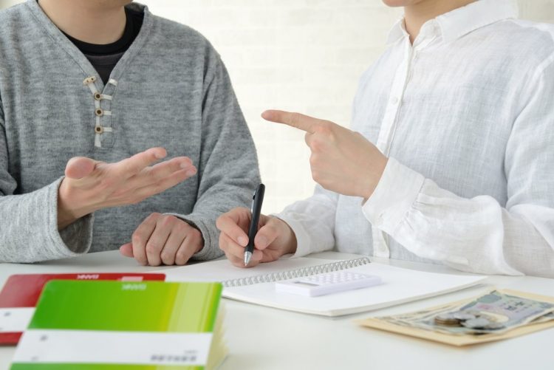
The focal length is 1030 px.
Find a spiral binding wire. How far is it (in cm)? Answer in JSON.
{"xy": [297, 273], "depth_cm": 134.7}
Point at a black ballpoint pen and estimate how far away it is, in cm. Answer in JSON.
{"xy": [254, 221], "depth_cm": 146.2}
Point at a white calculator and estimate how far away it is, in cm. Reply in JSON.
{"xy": [327, 283], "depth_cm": 123.0}
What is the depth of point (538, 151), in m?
1.421
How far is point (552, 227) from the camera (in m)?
1.381
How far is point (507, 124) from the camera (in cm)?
148.2
